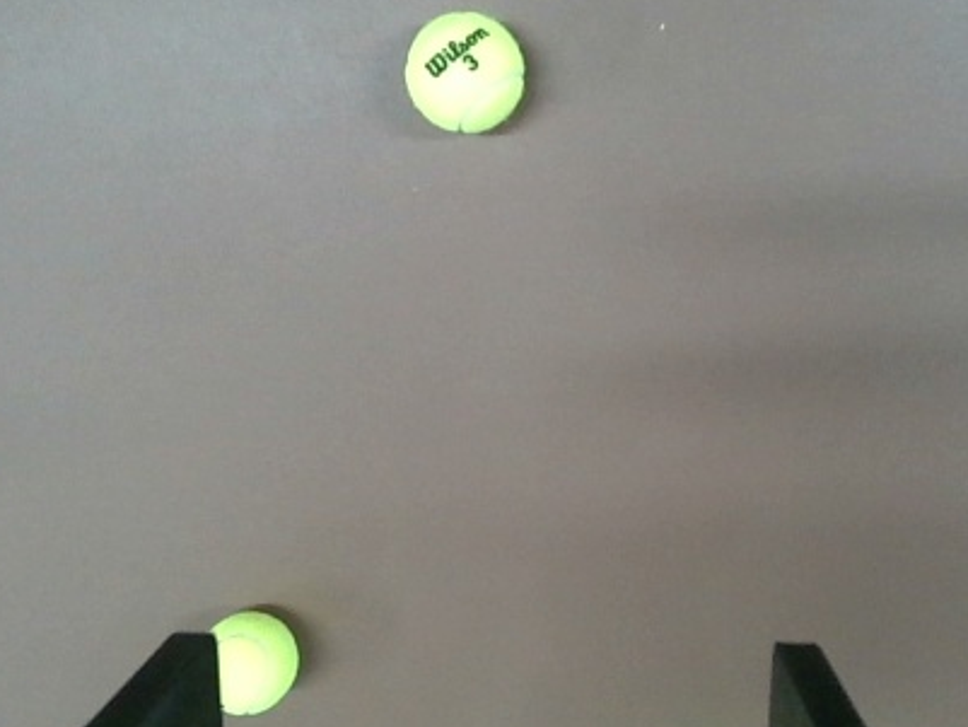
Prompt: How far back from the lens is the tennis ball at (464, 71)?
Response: About 52.0 cm from the camera.

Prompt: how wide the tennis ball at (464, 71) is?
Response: 6.6 cm wide.

